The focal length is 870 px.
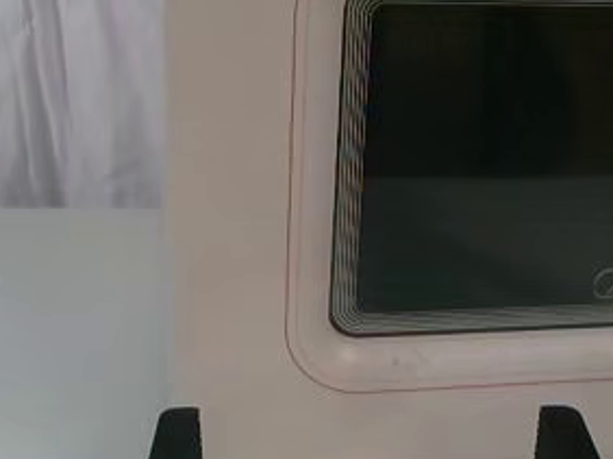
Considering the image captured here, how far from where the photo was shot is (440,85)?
0.876 ft

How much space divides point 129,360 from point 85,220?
6.60 inches

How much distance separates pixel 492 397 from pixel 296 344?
76 millimetres

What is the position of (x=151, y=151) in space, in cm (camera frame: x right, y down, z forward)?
(-11.5, -5.9, 63.9)

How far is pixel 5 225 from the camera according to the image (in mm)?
553

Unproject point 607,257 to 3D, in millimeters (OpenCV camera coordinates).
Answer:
(107, 10, 306)

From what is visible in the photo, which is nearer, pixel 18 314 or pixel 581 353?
pixel 581 353

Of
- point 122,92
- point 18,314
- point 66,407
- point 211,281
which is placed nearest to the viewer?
point 211,281

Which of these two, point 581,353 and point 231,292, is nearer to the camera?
point 231,292

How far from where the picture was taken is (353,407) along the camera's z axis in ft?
1.018

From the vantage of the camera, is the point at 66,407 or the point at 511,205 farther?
the point at 66,407

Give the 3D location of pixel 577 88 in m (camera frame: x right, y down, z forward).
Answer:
(0.088, -0.046, 0.274)

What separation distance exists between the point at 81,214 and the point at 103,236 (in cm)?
4.1

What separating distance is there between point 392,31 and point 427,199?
0.059 meters

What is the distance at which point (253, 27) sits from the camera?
24.4 cm

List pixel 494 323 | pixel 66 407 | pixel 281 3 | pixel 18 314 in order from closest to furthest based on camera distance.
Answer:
pixel 281 3 → pixel 494 323 → pixel 66 407 → pixel 18 314

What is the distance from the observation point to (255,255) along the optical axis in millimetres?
279

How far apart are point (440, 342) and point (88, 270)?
0.849 feet

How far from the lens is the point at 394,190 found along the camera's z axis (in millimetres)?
282

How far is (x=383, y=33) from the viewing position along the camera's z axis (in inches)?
10.05

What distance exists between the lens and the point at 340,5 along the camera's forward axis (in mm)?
246

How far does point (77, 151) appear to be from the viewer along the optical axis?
0.634 meters

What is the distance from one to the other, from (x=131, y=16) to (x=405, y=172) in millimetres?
378
